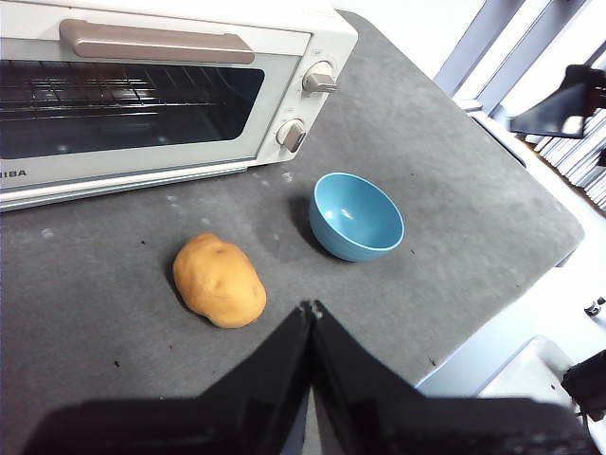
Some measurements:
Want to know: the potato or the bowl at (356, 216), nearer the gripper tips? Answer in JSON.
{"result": "potato"}
